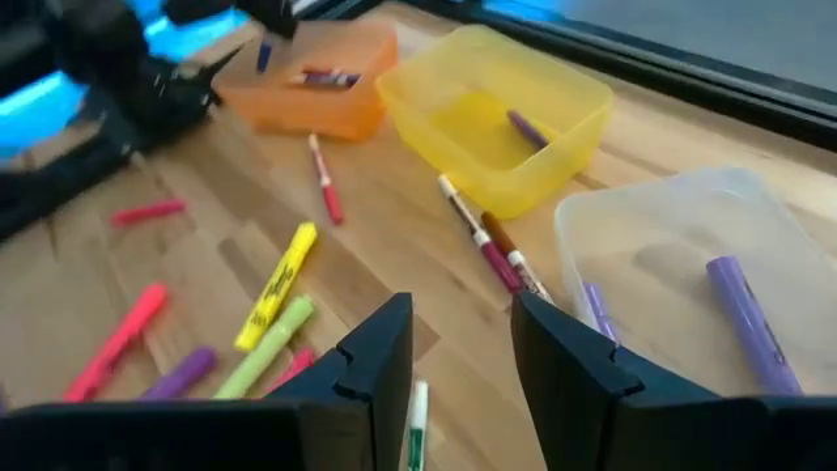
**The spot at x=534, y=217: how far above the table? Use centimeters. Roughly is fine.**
0 cm

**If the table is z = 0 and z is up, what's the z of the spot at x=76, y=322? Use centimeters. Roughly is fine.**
0 cm

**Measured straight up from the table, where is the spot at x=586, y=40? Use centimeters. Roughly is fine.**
2 cm

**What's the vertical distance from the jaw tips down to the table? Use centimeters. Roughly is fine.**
19 cm

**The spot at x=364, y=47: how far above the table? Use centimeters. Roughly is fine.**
4 cm

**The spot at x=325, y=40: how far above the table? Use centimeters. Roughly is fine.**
4 cm

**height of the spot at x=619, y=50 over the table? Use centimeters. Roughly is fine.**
2 cm

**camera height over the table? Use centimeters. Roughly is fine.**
29 cm

